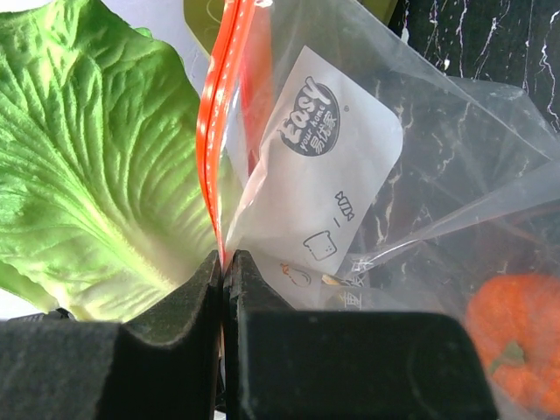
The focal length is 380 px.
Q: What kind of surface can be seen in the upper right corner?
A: A dark surface with white marble-like veins
Q: Between the surface at (414,259) and the zipper at (219,114), how far is it? [millimetres]
A: 238 mm
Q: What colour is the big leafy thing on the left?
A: Light green
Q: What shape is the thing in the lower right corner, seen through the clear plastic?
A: It is rounded, a bit like a tomato or small pumpkin.
Q: From where this photo was taken, how far away is the zipper at (219,114)? [millimetres]
A: 128 mm
